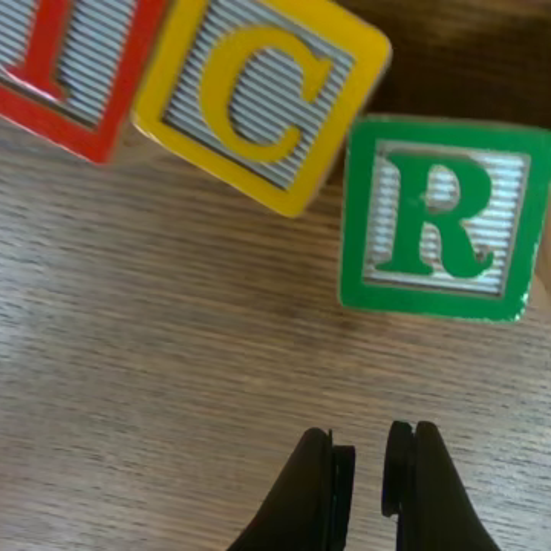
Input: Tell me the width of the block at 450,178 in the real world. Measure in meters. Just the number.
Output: 0.030
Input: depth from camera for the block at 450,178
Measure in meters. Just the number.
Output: 0.074
